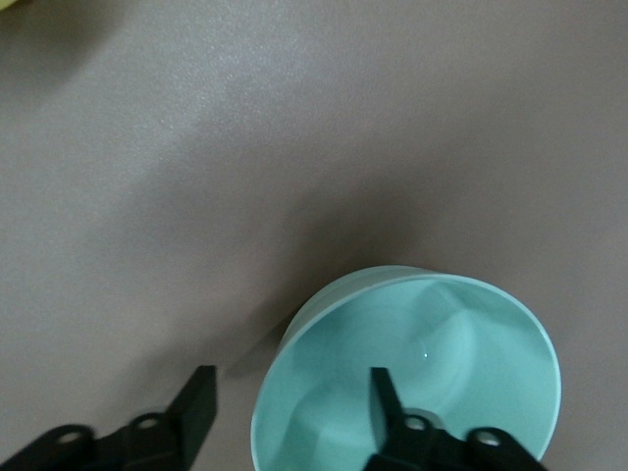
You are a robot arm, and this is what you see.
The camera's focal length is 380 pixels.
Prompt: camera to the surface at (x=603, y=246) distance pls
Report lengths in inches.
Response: Maybe 7.2 in.

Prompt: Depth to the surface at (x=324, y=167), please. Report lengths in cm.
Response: Somewhere near 15.5 cm.

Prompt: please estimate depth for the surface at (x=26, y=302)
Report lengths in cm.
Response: Somewhere near 15.3 cm.

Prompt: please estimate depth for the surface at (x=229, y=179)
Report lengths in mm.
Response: 151 mm.

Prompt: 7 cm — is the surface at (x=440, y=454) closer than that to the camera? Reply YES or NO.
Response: NO

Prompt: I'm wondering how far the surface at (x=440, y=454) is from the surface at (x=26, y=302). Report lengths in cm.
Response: That's roughly 16.3 cm.

